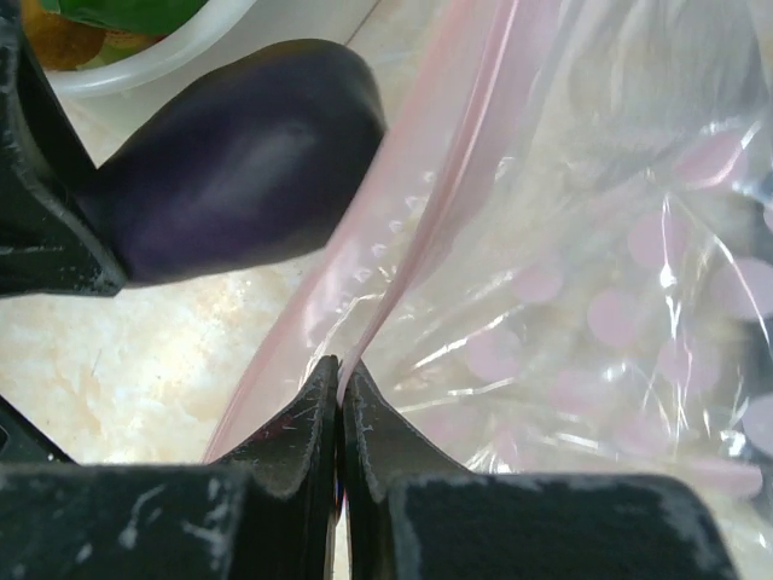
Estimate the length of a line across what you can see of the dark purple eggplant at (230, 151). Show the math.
Real size ≈ 6.7 cm
Endpoints: (199, 80), (278, 260)
Apparent size = √((278 − 199)² + (260 − 80)²) = 197 px
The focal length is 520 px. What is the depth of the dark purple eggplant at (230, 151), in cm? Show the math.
Distance from the camera = focal length × real size / apparent size = 520 × 6.7 / 197 = 17.7 cm
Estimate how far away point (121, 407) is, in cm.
35.4
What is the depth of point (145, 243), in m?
0.183
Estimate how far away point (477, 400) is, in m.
0.303
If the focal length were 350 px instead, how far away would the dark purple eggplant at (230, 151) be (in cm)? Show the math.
Distance from the camera = focal length × real size / apparent size = 350 × 6.7 / 197 = 11.9 cm
